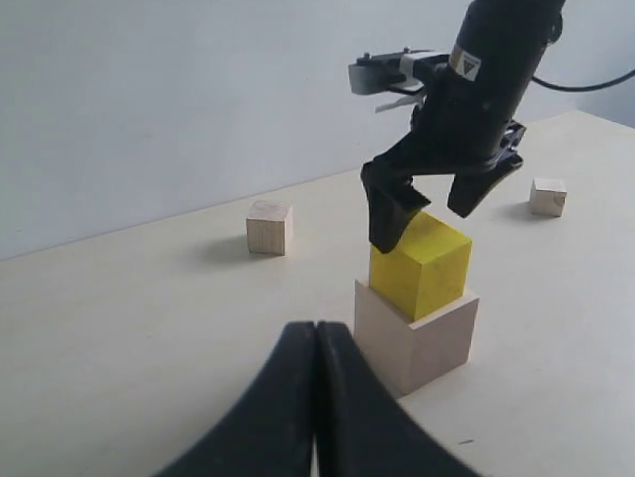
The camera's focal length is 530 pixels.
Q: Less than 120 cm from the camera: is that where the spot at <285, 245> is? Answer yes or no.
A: yes
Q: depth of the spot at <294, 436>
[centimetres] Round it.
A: 7 cm
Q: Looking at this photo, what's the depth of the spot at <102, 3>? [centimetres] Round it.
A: 58 cm
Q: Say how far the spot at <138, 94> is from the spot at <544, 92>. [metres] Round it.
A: 0.77 m
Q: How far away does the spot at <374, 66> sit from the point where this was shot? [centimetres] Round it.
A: 43 cm
